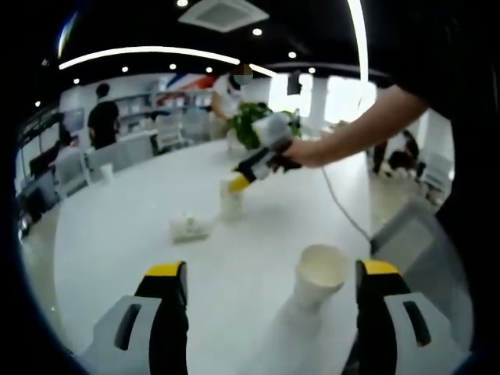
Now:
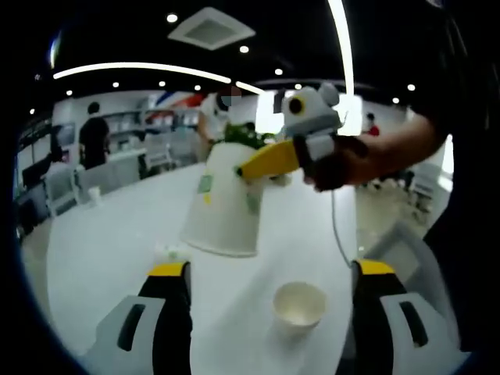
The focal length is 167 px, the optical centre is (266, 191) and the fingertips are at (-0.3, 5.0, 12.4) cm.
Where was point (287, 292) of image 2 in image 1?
[311, 253]
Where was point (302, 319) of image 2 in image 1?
[326, 281]
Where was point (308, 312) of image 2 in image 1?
[331, 273]
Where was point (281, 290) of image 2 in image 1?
[306, 251]
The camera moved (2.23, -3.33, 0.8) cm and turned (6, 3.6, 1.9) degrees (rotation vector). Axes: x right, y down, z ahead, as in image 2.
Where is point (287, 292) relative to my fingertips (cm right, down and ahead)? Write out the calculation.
In image 1: (311, 253)
Lens distortion: too large to triangulate
Depth ≈ 19.8 cm
Right of the camera ≈ 2.9 cm
Down from the camera ≈ 13.8 cm
From the fingertips = (right, down, depth) − fingertips = (2.9, 13.8, 19.8) − (-0.3, 5.0, 12.4) = (3.2, 8.8, 7.4) cm
If I closed now, would that point be between the fingertips? no
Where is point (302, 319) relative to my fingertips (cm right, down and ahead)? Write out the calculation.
In image 1: (326, 281)
Lens distortion: too large to triangulate
Depth ≈ 15.9 cm
Right of the camera ≈ 4.5 cm
Down from the camera ≈ 16.0 cm
From the fingertips = (right, down, depth) − fingertips = (4.5, 16.0, 15.9) − (-0.3, 5.0, 12.4) = (4.8, 11.0, 3.5) cm
If I closed now, would that point be between the fingertips? no
